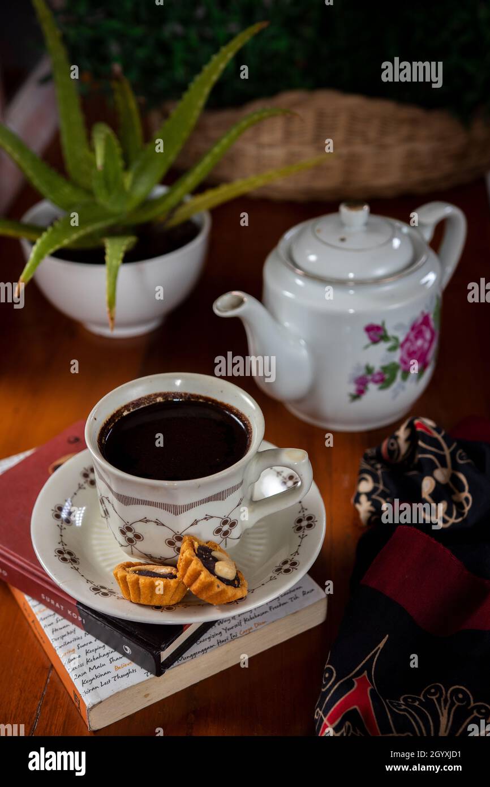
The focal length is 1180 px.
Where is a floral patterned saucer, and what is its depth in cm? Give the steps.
Pixel: (99, 549)
Edge pixels: (33, 542), (318, 552)
Apparent span = √((318 − 33)² + (552 − 542)²) = 285 px
Real span ≈ 14.6 cm
Depth = focal length × real span ÷ apparent span = 1180 × 14.6 ÷ 285 = 60.4 cm
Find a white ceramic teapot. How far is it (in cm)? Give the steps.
Pixel: (352, 313)
Edge pixels: (286, 405), (433, 202)
Apparent span = √((433 − 286)² + (405 − 202)²) = 251 px
Real span ≈ 15.4 cm
Depth = focal length × real span ÷ apparent span = 1180 × 15.4 ÷ 251 = 72.4 cm
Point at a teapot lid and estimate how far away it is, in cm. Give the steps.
Pixel: (352, 246)
Edge pixels: (290, 247), (411, 244)
Apparent span = √((411 − 290)² + (247 − 244)²) = 121 px
Real span ≈ 7.4 cm
Depth = focal length × real span ÷ apparent span = 1180 × 7.4 ÷ 121 = 72.2 cm
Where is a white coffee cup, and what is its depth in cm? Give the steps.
Pixel: (192, 499)
Edge pixels: (98, 488), (310, 467)
Apparent span = √((310 − 98)² + (488 − 467)²) = 213 px
Real span ≈ 10.5 cm
Depth = focal length × real span ÷ apparent span = 1180 × 10.5 ÷ 213 = 58.2 cm
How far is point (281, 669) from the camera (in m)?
0.605
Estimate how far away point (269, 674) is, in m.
0.603
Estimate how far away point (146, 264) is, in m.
0.804
